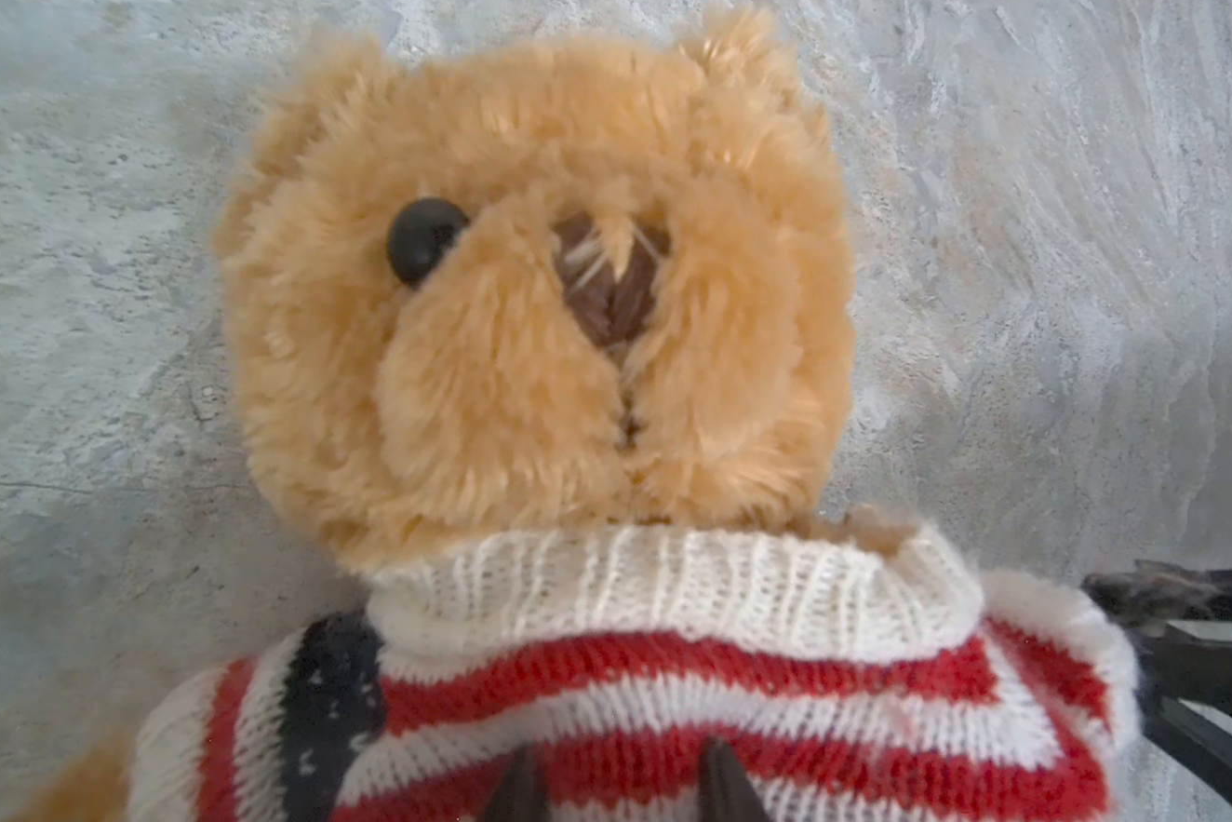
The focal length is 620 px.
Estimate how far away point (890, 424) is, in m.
0.22
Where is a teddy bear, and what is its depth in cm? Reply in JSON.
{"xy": [533, 249], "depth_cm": 9.5}
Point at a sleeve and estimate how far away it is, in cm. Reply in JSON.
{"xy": [248, 745], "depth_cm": 10.0}
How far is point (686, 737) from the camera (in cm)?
8.3
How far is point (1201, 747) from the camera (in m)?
0.13
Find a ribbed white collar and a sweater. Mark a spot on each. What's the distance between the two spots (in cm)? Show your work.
Ribbed white collar: pixel (794, 598), depth ≈ 9.1 cm
Sweater: pixel (912, 691), depth ≈ 8.9 cm
Gap in the image plane ≈ 2.0 cm
Depth gap = 9.1 − 8.9 = 0.2 cm
Total distance = √(gap in the image plane² + depth gap²) = √(2.0² + 0.2²) = 2.0 cm
